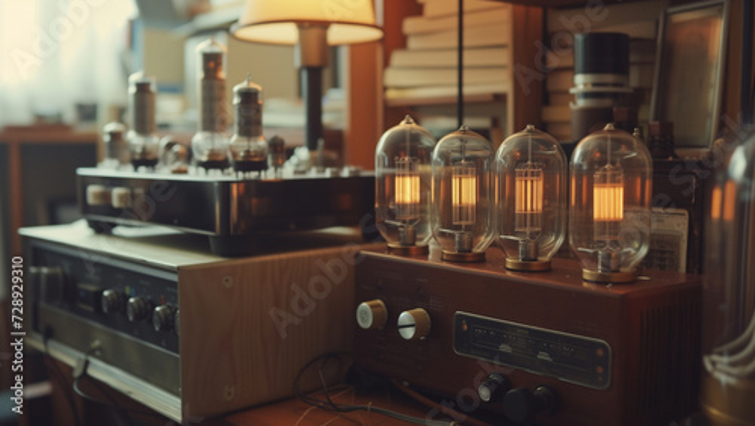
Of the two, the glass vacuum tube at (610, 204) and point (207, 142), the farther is point (207, 142).
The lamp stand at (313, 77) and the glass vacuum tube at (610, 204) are 58 cm apart.
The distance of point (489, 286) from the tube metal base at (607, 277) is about 12 cm.
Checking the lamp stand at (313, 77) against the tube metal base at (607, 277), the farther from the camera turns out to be the lamp stand.
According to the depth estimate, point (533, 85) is 153 cm from the camera.
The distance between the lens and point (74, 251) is 144 cm.
